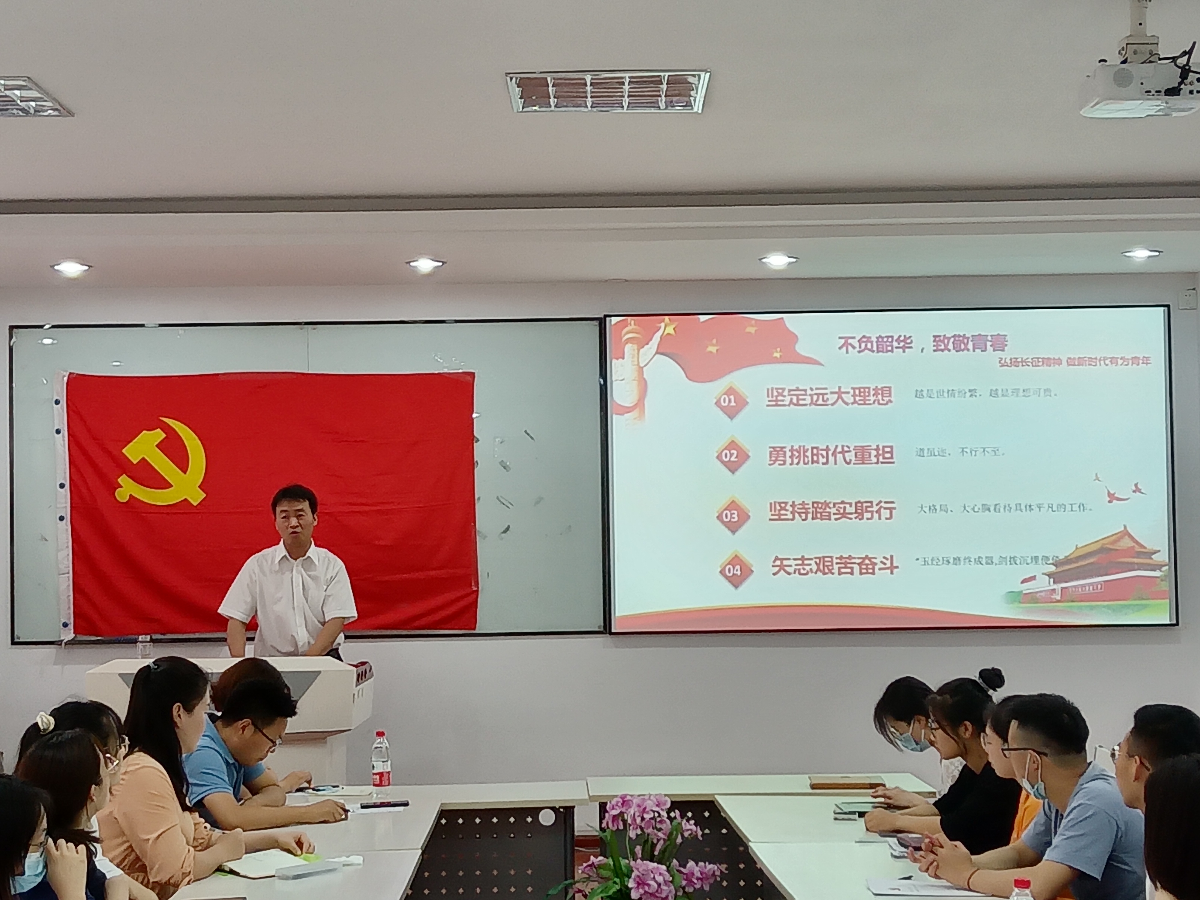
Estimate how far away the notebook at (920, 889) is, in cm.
567.8
